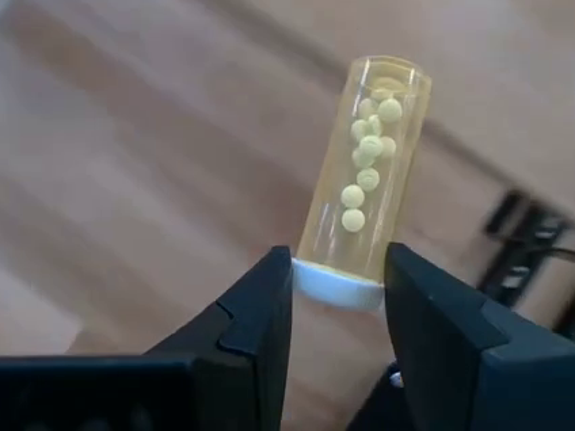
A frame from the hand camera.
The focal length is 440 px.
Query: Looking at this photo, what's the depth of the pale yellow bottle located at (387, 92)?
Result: 12.3cm
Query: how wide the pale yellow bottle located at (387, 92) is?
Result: 2.2cm
